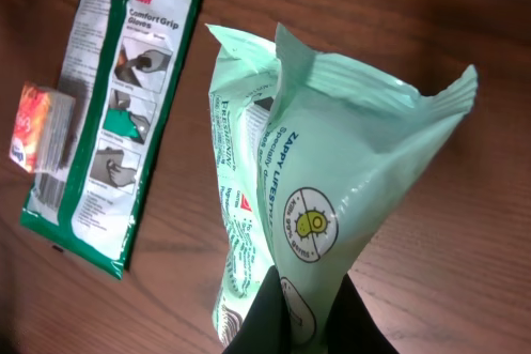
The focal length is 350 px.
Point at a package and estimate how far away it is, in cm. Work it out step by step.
Location: (44, 109)
Edges: (30, 172), (49, 89)
Size in the image = sqrt((49 - 30)^2 + (172 - 89)^2) = 85 px
Real size ≈ 7.5 cm
Distance = focal length * real size / size in the image = 350 * 7.5 / 85 = 30.9 cm
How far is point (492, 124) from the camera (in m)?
0.23
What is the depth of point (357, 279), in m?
0.26
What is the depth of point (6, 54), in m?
0.37
